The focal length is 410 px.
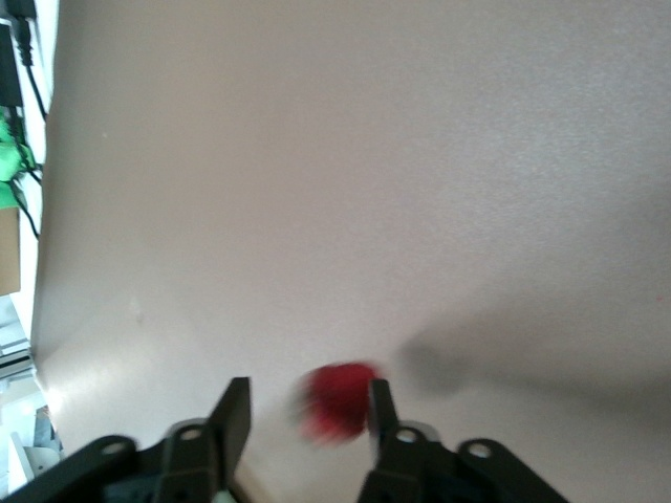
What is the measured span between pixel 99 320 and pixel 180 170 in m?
0.340

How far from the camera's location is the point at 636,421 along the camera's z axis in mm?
145

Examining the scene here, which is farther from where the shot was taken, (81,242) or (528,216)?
(81,242)

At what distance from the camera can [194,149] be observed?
0.990 feet

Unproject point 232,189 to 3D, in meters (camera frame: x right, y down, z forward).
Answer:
(-0.073, -0.044, 0.281)

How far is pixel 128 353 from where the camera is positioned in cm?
49.8

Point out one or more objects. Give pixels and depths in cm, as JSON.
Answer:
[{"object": "blurred red strawberry", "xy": [336, 402], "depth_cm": 15.6}]

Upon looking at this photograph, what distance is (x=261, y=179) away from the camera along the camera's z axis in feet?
0.842

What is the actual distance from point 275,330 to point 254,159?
0.380 ft

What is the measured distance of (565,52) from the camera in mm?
136

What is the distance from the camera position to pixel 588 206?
141 millimetres

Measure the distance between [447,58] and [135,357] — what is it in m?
0.476

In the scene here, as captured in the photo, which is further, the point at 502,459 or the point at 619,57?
the point at 619,57

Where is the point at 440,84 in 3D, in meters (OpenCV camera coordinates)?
(0.042, -0.070, 0.167)

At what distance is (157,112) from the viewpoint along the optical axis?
1.073 feet

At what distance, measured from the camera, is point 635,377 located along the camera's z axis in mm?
142

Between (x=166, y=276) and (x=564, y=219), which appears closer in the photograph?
(x=564, y=219)

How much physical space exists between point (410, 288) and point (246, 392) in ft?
0.297
